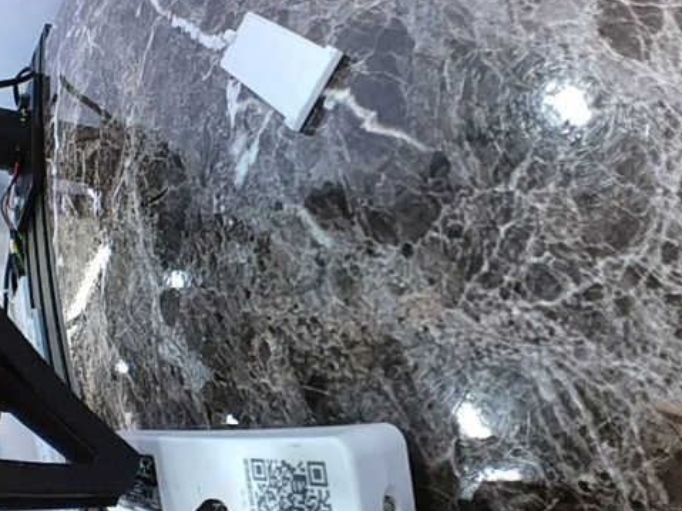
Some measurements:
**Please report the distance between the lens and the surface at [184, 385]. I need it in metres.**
Somewhere near 0.171 metres.

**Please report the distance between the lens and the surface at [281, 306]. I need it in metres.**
Somewhere near 0.138 metres.

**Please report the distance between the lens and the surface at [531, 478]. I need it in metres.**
Somewhere near 0.084 metres.

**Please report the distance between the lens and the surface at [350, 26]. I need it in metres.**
Somewhere near 0.131 metres.

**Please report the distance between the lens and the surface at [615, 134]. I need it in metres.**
Somewhere near 0.081 metres.

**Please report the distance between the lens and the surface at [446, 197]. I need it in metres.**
Somewhere near 0.106 metres.

